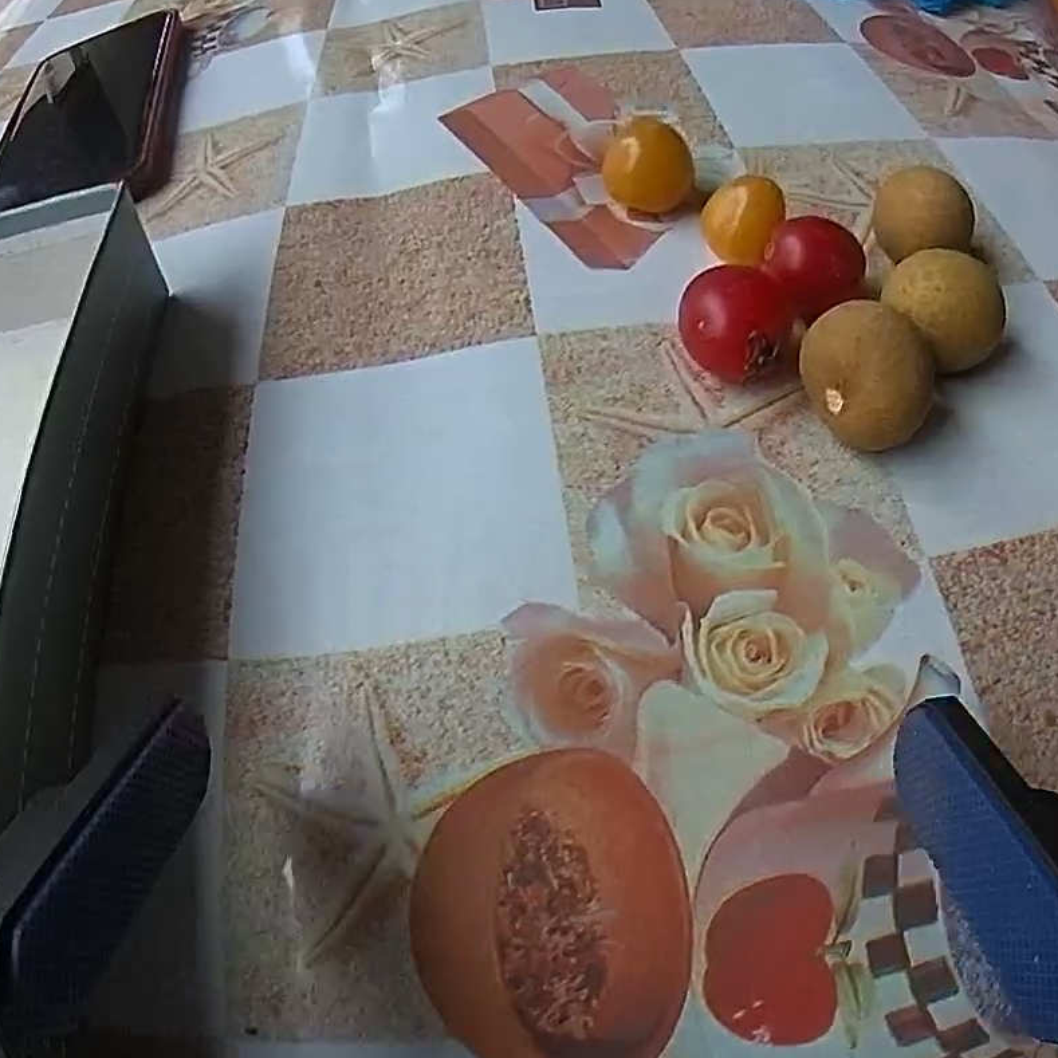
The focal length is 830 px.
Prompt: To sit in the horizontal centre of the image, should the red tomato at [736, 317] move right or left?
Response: left

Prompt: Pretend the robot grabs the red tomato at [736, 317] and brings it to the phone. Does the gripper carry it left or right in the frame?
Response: left

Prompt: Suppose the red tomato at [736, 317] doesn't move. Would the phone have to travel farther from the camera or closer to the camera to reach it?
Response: closer

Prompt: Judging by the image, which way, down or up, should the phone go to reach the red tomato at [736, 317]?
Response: down

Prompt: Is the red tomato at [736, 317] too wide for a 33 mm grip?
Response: no

